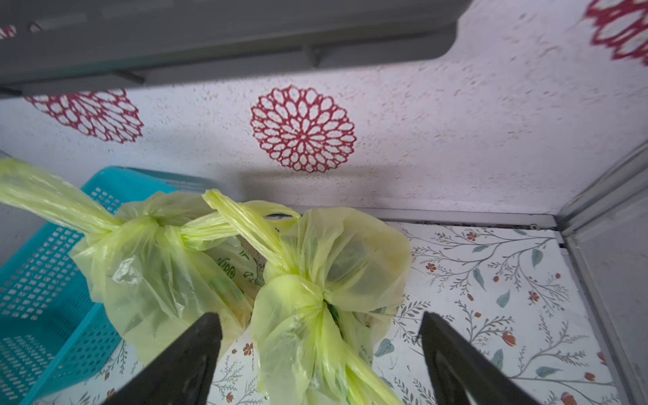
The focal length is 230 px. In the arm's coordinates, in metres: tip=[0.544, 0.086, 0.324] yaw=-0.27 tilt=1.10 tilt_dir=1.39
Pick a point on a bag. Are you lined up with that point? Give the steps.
Bag: at (329, 298)
Where the gripper would land, going straight down: (344, 348)
Gap right in the picture: about -0.010 m
Gap up in the picture: about 0.033 m
Picture right, in the arm's axes = (cos(yaw), sin(yaw)) = (cos(-0.27), sin(-0.27)) = (0.964, -0.267)
Picture up, in the arm's axes = (-sin(yaw), cos(yaw)) = (0.267, 0.964)
Move = gap right * picture right + gap up * picture up = -0.010 * (0.964, -0.267) + 0.033 * (0.267, 0.964) = (-0.001, 0.034) m
Target = tip + move = (0.544, 0.086) + (-0.001, 0.034) = (0.543, 0.120) m
Length of the move = sqrt((-0.001)^2 + 0.034^2) = 0.034 m
Lined up (within 0.02 m)? 0.034 >= 0.02, so no
